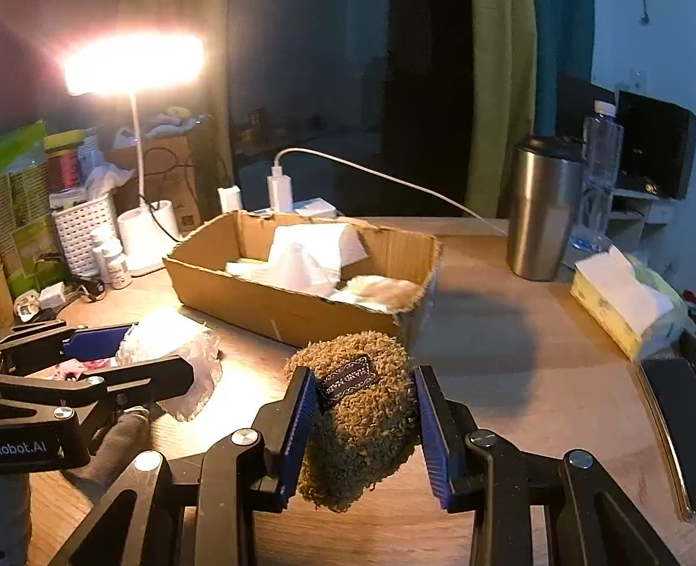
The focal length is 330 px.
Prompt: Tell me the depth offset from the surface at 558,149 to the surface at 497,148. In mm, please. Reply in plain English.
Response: 534 millimetres, approximately.

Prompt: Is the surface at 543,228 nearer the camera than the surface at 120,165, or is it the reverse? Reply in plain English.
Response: The closer one is the surface at 543,228.

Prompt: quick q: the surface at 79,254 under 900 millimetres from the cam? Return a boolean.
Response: True

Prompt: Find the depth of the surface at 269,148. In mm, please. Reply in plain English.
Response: Maybe 807 millimetres.

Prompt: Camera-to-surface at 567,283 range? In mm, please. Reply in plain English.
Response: The depth is 347 millimetres.

